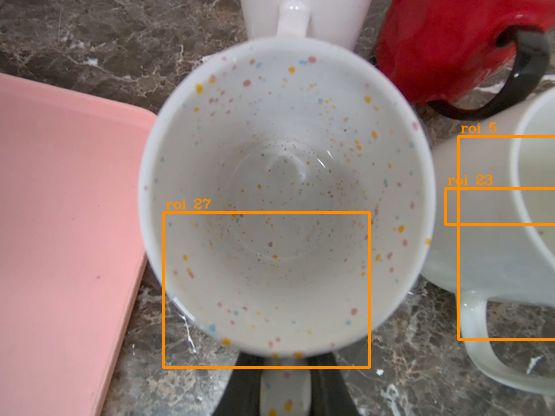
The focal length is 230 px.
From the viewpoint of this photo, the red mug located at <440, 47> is 128 mm away.
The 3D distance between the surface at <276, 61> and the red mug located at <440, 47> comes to 116 mm.
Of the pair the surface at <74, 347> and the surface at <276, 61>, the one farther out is the surface at <74, 347>.
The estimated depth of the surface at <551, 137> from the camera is 103 mm.
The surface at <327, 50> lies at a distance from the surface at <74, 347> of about 213 mm.
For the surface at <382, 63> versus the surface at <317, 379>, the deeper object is the surface at <382, 63>.
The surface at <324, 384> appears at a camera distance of 60 mm.
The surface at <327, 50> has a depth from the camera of 69 mm.
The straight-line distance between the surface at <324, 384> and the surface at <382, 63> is 197 mm.
